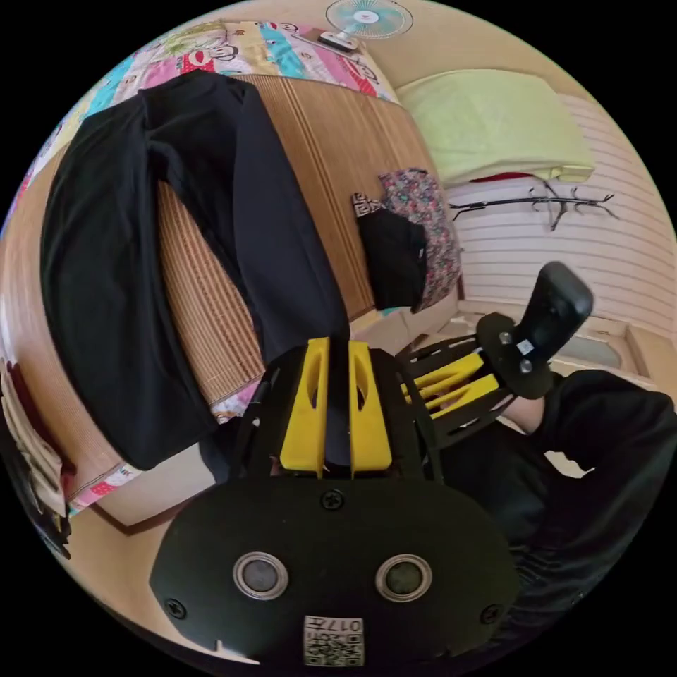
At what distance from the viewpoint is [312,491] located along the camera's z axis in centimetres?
4.9

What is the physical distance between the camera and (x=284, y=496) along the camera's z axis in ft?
0.153

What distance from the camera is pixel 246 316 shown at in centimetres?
32.8

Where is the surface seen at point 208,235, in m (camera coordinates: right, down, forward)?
(-0.224, -0.185, 0.258)

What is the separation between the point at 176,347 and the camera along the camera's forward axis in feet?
0.865

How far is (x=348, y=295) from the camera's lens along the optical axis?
46.9 centimetres

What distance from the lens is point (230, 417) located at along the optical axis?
14.03 inches

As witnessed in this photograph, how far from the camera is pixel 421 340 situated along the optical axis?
5.675ft

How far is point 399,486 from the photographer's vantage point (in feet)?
0.162

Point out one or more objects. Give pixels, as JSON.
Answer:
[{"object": "black pants", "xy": [106, 281]}]
